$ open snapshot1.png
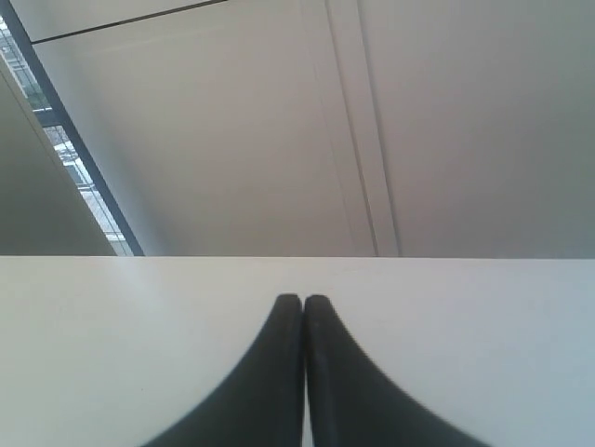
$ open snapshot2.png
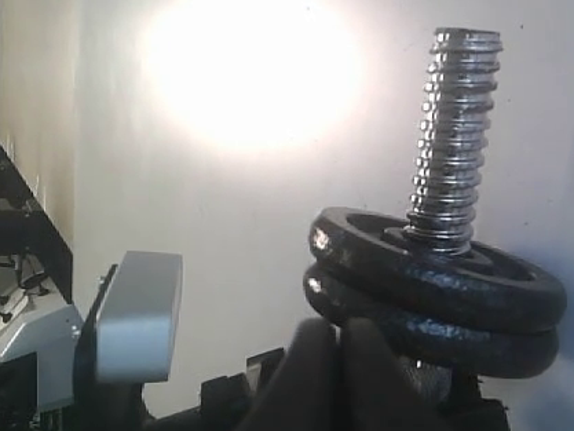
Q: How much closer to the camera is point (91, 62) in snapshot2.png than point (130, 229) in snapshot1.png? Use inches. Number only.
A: 26.5
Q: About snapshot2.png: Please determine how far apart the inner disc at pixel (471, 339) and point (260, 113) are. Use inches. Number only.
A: 11.9
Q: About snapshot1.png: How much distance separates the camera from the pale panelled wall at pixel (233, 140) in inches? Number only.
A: 49.1
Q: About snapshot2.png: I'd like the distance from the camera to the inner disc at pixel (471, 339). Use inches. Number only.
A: 7.7
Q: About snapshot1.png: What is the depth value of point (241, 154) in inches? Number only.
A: 50.0
